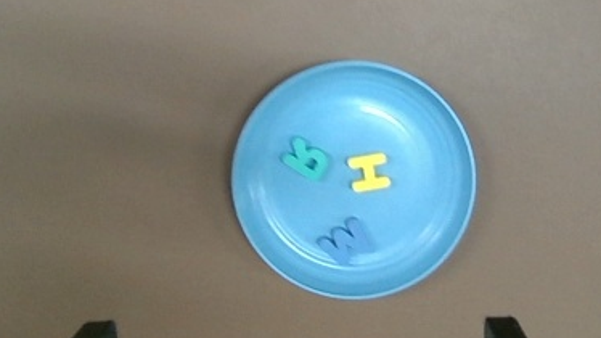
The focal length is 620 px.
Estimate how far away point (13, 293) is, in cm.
53.8
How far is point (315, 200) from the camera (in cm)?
52.3
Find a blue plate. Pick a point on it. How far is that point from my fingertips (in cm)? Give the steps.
Where the fingertips would meet: pixel (303, 327), depth: about 16.4 cm
Blue plate: pixel (352, 158), depth: about 51.8 cm
Ahead = object depth - fingertip depth = 51.8 - 16.4 = 35.4 cm
Right of the fingertips: about 1.8 cm
Down from the fingertips: about -1.2 cm
Total distance = sqrt(ahead^2 + right^2 + down^2) = sqrt(35.4^2 + 1.8^2 + (-1.2)^2) = 35.5 cm
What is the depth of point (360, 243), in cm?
52.5
